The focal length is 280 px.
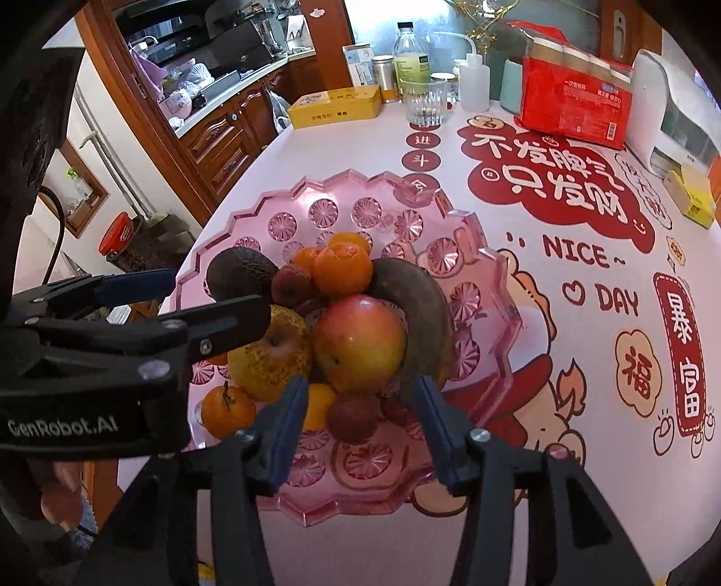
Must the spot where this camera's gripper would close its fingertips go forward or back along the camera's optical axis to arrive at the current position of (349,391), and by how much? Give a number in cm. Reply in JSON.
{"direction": "forward", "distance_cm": 4.4}

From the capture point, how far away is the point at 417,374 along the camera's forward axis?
161 millimetres

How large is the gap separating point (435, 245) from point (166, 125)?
1.174 meters

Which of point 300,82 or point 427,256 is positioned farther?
point 300,82

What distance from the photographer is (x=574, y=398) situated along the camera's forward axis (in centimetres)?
17.3

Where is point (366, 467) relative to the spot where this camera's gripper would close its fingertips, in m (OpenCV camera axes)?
(0.002, 0.056, 0.014)

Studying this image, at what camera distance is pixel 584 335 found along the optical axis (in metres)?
0.195

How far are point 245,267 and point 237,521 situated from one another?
194 mm

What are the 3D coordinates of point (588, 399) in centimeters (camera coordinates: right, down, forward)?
(19.7, 7.7, 16.9)

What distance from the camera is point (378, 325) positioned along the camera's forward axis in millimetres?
173

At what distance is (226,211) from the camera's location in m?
0.376

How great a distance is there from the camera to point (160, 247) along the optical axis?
3.376 ft

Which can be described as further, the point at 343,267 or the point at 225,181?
the point at 225,181

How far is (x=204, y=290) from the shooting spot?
0.762 feet

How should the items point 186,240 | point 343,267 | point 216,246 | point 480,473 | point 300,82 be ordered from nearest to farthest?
point 480,473
point 343,267
point 216,246
point 186,240
point 300,82

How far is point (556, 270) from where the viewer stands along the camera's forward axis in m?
0.231

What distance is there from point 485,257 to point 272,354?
15.8 cm

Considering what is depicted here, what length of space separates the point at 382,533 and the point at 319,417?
108 mm

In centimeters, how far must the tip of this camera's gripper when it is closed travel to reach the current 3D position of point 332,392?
5.7

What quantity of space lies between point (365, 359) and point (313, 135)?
47.1 cm

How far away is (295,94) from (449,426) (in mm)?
2308

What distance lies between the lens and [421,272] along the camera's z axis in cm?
19.7

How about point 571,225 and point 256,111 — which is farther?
point 256,111

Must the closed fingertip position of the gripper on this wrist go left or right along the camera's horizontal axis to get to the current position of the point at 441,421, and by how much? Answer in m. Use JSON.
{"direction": "right", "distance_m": 0.026}

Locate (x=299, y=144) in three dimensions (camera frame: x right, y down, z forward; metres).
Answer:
(-0.115, -0.310, 0.440)

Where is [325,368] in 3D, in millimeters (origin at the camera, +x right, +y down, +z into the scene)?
(-25, 40, 185)

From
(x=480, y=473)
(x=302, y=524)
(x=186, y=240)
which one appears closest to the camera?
(x=480, y=473)
